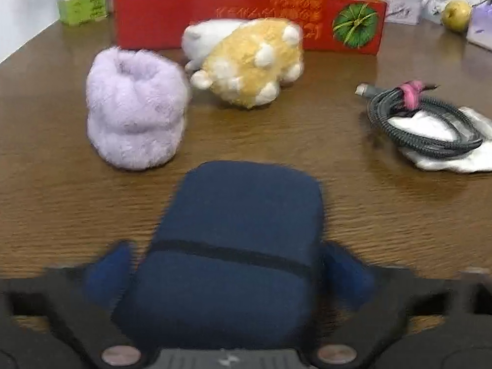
Please determine how far apart the lilac fluffy slipper seen at (133, 115) and the yellow plush toy seen at (254, 63) are.

10.8 cm

will need to grip the lilac fluffy slipper, how wide is it

6.1 cm

What distance separates the yellow plush toy from the camera?

26.3 cm

